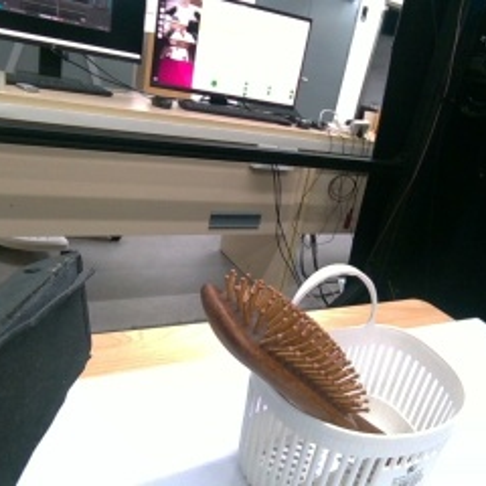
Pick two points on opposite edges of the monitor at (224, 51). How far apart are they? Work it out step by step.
Real span ≈ 59.7 cm
Edge pixels: (155, 47), (303, 57)
Apparent span = √((303 − 155)² + (57 − 47)²) = 148 px
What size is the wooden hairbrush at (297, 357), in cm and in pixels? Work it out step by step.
Real span ≈ 12.4 cm
Edge pixels: (208, 284), (362, 411)
Apparent span = √((362 − 208)² + (411 − 284)²) = 200 px
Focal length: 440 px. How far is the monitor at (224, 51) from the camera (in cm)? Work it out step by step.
Depth = focal length × real span ÷ apparent span = 440 × 59.7 ÷ 148 = 177.5 cm
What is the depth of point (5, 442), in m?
0.06
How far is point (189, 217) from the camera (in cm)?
156.6
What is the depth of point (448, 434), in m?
0.28
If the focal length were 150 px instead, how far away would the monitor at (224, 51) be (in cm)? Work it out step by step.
Depth = focal length × real span ÷ apparent span = 150 × 59.7 ÷ 148 = 60.5 cm
